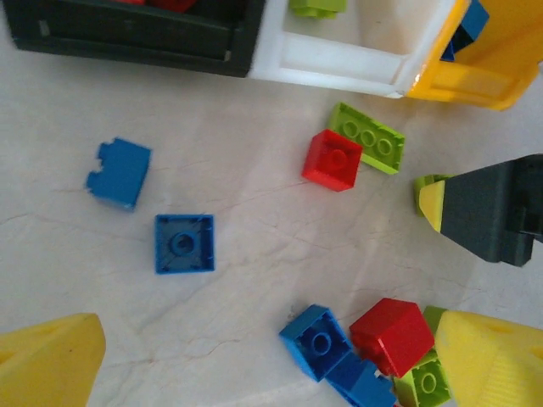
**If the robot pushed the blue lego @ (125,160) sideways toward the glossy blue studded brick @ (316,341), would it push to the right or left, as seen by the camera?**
right

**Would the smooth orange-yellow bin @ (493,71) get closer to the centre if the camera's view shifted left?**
no

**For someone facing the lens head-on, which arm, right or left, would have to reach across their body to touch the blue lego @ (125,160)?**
left

